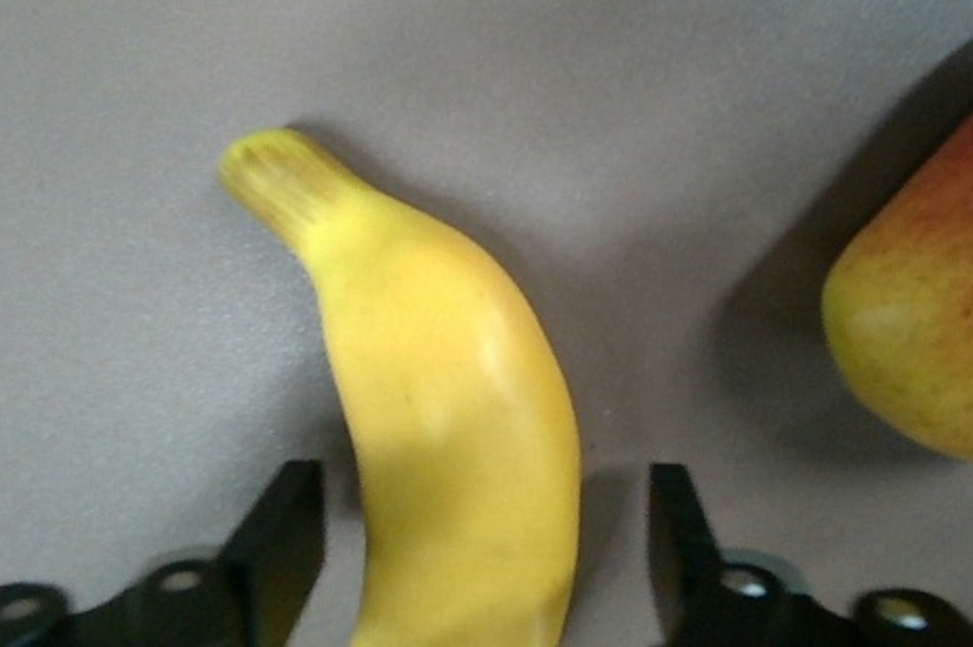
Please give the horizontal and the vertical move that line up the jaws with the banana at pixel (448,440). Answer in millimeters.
4 mm to the left, then 29 mm up

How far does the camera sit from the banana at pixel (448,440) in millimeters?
133 mm

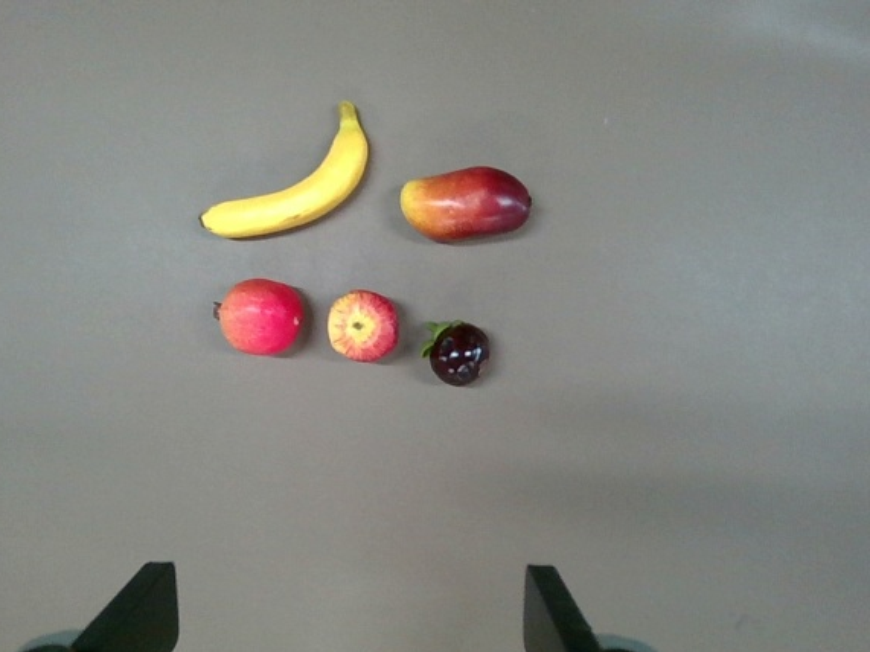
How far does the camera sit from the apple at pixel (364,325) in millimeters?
551 mm

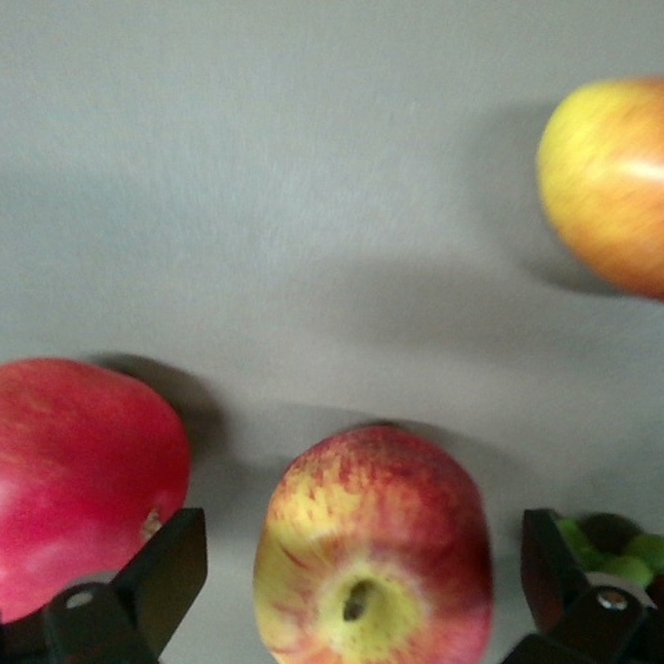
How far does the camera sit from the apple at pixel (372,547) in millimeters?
132 mm

